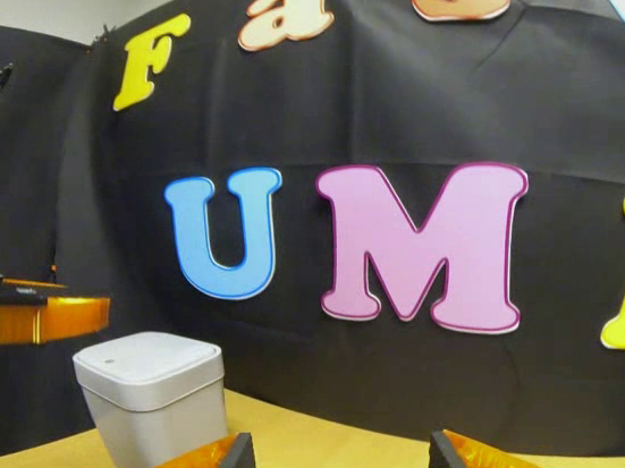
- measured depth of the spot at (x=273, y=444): 66.0 centimetres
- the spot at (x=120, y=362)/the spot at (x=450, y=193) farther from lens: The spot at (x=450, y=193)
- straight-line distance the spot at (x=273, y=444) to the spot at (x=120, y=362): 41.8 centimetres
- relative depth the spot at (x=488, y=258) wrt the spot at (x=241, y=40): -20.3 centimetres
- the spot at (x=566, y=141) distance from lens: 48.3 centimetres
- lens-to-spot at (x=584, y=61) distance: 45.9 centimetres
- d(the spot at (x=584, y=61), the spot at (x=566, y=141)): 21.1 centimetres
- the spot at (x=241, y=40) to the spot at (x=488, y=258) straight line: 76.8 centimetres
